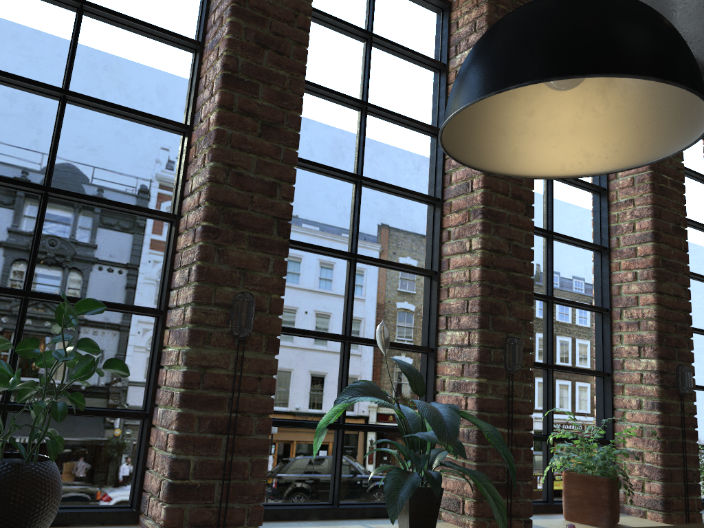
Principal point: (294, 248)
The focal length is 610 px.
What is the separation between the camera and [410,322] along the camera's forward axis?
2.64 metres

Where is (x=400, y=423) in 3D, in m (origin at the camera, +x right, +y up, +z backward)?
(0.40, -0.66, -2.29)

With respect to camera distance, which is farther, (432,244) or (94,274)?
(432,244)

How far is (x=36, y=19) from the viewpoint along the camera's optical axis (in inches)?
80.6

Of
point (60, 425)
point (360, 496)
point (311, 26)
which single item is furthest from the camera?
point (311, 26)

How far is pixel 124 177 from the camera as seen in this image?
6.94 feet

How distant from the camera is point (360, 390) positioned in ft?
6.77

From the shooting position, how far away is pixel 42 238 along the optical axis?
1955mm

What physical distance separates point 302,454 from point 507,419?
846 mm

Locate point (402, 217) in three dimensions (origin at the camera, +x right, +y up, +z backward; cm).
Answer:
(48, 14, -271)

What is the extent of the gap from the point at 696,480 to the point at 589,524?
0.80m

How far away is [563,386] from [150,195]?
7.41ft

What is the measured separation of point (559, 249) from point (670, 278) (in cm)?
58

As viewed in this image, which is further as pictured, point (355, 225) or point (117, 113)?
point (355, 225)

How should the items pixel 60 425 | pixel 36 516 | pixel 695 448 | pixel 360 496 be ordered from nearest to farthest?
pixel 36 516 → pixel 60 425 → pixel 360 496 → pixel 695 448

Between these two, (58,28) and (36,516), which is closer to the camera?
(36,516)

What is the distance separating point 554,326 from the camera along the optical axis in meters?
3.09

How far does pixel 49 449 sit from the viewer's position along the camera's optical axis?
5.21 feet

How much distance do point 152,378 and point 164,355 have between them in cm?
9

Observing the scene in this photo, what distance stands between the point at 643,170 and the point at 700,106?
229 cm

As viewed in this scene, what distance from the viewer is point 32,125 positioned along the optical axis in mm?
1991

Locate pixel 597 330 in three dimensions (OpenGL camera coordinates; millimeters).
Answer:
(1631, -440, -3256)

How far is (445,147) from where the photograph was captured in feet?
4.65
